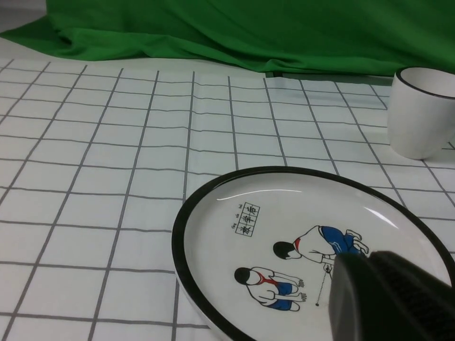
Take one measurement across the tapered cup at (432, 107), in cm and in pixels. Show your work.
Physical size ≈ 9.1 cm
Edges: (422, 159), (440, 70)
Apparent size = √((440 - 422)² + (159 - 70)²) = 91 px
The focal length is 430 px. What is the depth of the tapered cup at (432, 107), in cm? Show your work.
Depth = focal length · physical size / apparent size = 430 · 9.1 / 91 = 43.0 cm
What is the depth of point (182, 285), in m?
0.249
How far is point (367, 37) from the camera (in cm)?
59.4
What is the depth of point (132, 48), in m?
0.589
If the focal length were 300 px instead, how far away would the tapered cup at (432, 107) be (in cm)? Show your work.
Depth = focal length · physical size / apparent size = 300 · 9.1 / 91 = 30.0 cm
